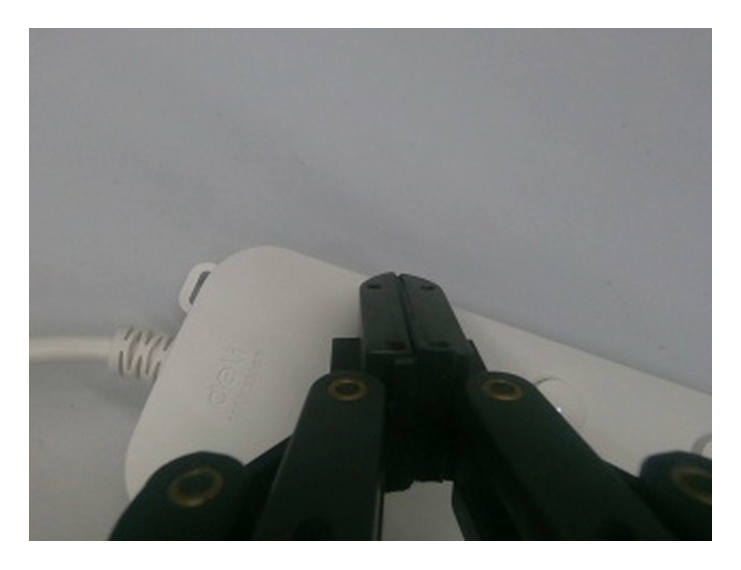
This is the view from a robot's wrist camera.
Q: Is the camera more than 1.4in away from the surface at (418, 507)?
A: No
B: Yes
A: B
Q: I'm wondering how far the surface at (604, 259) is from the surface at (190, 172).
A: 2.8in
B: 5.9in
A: B
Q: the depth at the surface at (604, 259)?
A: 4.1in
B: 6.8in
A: B
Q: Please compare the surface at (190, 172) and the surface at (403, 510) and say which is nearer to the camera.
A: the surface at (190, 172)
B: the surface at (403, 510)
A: B
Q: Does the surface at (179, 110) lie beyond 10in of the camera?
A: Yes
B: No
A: B
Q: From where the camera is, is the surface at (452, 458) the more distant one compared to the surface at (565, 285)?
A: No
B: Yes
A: A
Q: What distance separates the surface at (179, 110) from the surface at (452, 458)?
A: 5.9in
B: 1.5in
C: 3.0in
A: A
